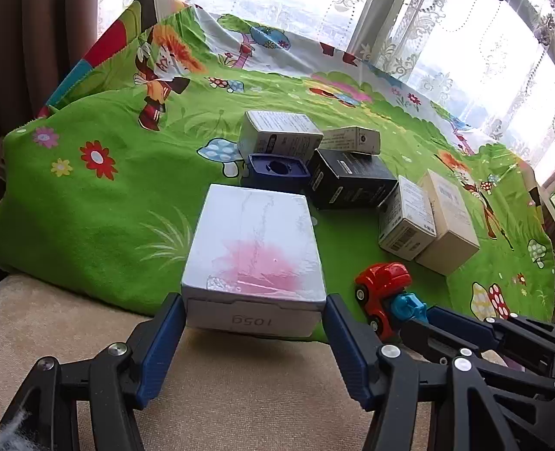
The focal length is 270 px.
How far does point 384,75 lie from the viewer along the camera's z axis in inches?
22.77

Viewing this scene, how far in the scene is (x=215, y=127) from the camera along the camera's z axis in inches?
10.65

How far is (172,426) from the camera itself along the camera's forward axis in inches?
3.06

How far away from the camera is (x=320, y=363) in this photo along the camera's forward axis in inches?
5.02

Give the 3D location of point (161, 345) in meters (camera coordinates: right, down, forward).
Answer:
(-0.041, 0.043, 0.082)

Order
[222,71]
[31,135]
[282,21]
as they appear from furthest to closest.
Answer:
[282,21], [222,71], [31,135]

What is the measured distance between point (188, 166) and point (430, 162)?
0.419 m

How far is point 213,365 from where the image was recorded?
114 mm

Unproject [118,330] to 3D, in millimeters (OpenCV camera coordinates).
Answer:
(-82, 56, 114)

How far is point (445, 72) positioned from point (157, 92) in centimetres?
73.6

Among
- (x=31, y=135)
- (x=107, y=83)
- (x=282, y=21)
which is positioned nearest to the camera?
(x=31, y=135)

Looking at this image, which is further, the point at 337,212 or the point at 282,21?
the point at 282,21

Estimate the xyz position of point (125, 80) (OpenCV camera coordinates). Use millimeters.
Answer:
(-183, -182, 253)

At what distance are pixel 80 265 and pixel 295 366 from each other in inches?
5.37

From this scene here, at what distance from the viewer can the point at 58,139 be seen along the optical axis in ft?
0.465

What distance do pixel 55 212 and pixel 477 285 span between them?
0.412 metres

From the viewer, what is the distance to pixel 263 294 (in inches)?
4.35

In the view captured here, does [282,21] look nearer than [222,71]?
No

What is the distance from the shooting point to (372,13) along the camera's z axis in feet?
1.552

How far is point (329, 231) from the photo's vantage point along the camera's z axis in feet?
0.724

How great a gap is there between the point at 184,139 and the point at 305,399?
236 mm

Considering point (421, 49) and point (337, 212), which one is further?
point (421, 49)

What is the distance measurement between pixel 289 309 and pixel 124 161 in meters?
0.169
